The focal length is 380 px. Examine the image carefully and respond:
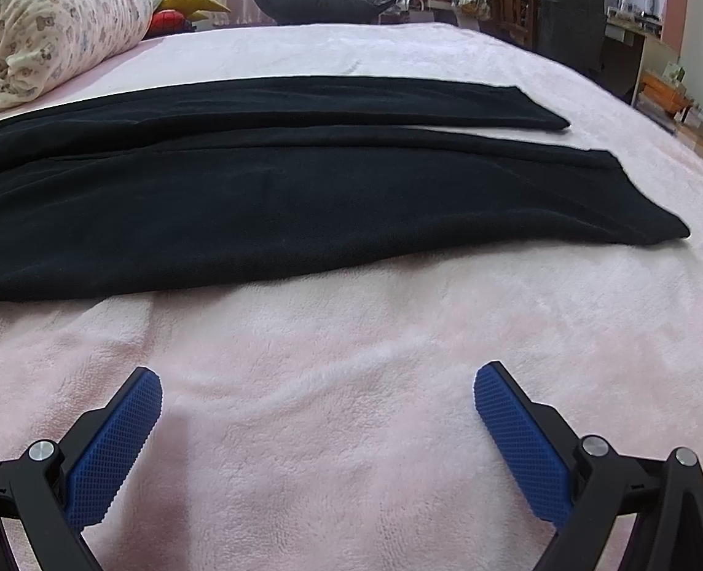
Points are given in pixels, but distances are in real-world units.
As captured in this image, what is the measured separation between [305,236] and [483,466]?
0.430 feet

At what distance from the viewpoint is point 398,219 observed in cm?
19.7

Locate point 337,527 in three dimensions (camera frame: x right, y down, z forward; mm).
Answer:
(-3, 69, 92)

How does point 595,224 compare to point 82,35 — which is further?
point 82,35

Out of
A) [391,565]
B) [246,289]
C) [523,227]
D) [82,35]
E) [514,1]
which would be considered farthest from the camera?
[514,1]

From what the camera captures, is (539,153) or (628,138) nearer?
(539,153)

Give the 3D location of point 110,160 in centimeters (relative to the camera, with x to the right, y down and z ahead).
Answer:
(-18.5, -9.5, 23.8)

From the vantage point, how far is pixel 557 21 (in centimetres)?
121.8

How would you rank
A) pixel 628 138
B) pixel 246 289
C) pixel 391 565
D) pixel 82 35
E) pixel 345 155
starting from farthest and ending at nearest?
1. pixel 82 35
2. pixel 628 138
3. pixel 345 155
4. pixel 246 289
5. pixel 391 565

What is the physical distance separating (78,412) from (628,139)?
0.592 meters

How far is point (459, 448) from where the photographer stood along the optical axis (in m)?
0.111

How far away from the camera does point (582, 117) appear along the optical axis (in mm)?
419

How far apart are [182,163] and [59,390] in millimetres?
187

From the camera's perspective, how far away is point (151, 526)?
0.084m

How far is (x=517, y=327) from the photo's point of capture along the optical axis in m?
0.148

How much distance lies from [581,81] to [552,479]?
2.678 feet

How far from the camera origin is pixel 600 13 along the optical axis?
1.194 m

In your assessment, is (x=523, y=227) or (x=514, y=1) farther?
(x=514, y=1)

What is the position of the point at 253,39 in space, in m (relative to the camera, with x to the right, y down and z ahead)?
(-0.224, -0.584, 0.746)

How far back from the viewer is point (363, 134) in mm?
285

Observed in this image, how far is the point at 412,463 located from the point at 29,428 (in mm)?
138

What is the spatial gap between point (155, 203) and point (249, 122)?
13.2 centimetres

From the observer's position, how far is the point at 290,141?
276mm
